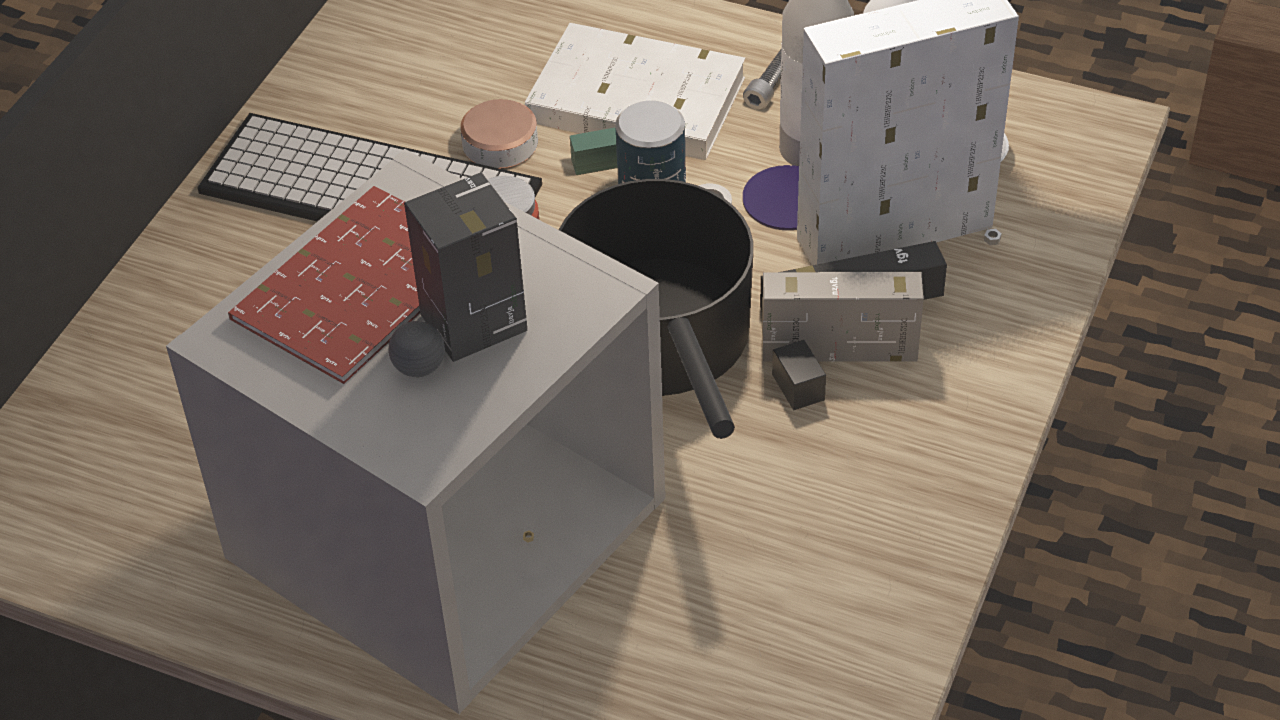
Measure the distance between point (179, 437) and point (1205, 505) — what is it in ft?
5.506

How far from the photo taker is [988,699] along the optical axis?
304.4cm

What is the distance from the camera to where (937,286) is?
2.291 meters

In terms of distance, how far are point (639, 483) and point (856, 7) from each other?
2133 millimetres

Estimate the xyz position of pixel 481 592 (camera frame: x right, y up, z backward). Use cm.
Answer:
(-14.7, -21.6, -204.4)

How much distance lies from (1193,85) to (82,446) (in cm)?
235.2

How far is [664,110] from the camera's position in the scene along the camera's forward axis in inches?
92.46

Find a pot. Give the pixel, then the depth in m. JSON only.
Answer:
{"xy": [688, 273], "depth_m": 2.333}

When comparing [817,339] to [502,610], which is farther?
[817,339]

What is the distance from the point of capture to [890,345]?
7.305 feet

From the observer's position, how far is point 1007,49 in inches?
86.00

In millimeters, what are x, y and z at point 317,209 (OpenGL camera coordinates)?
(-351, 164, -2400)

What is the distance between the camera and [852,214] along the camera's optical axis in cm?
228.3

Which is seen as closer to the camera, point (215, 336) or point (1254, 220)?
point (215, 336)

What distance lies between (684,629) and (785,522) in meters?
0.157

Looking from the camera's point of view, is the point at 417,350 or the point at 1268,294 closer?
the point at 417,350

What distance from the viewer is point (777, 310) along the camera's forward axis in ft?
7.194

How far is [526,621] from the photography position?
2.021 m
